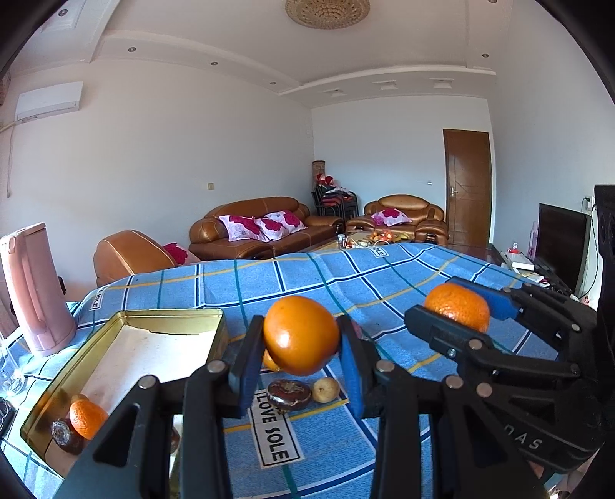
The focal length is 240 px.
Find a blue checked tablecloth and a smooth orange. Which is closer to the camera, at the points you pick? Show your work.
Blue checked tablecloth: pixel (346, 276), depth ≈ 44.2 cm
Smooth orange: pixel (302, 334), depth ≈ 9.4 cm
Depths: 9.4 < 44.2
Answer: smooth orange
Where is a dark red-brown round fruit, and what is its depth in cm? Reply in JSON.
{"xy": [288, 395], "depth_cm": 18.7}
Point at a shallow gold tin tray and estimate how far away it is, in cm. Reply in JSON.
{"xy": [127, 338], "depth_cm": 27.7}
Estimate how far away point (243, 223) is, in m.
2.466
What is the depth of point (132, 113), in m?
1.610
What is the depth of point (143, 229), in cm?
206.2
